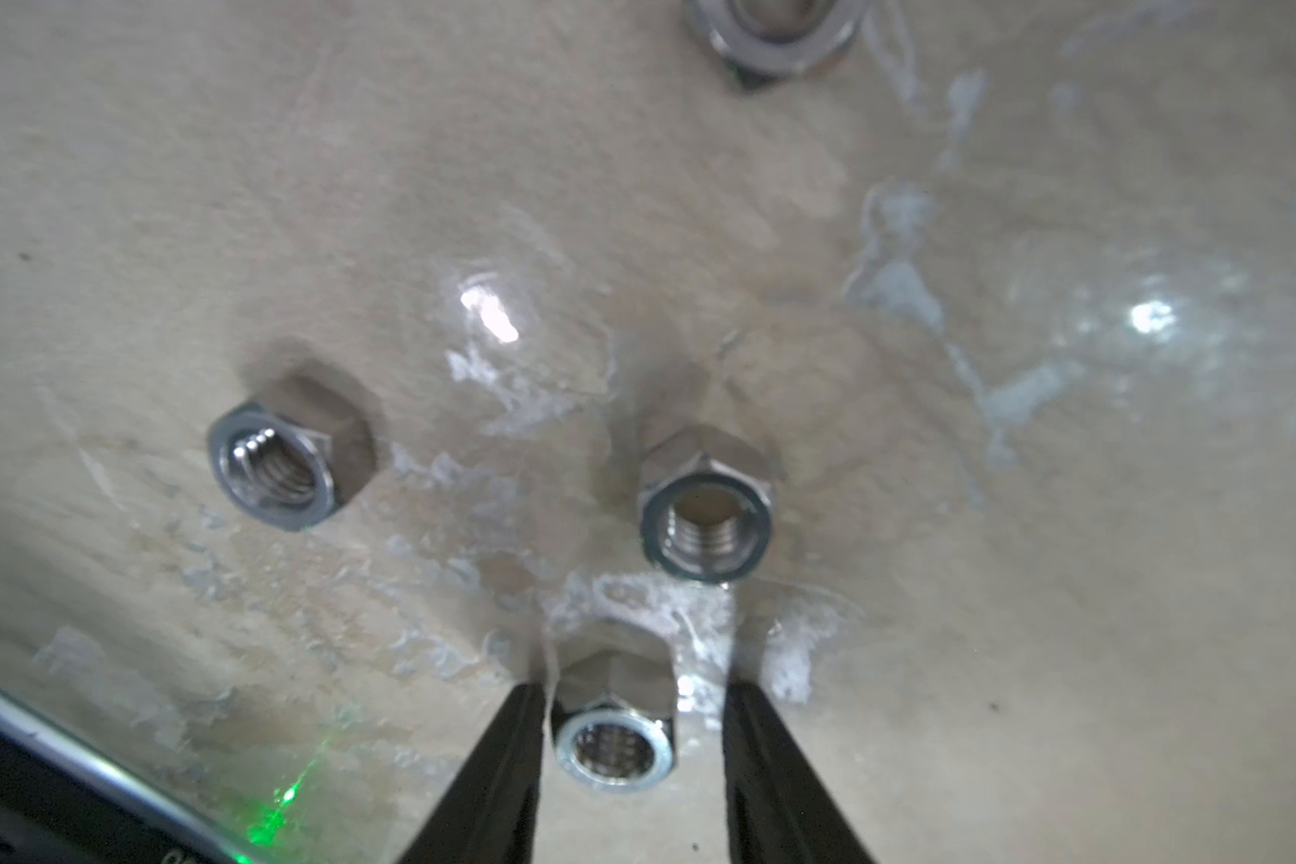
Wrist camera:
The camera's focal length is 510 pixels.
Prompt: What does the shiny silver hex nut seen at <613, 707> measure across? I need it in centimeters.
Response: 2.0 centimeters

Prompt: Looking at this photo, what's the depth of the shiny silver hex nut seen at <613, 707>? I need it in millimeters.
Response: 79 millimeters

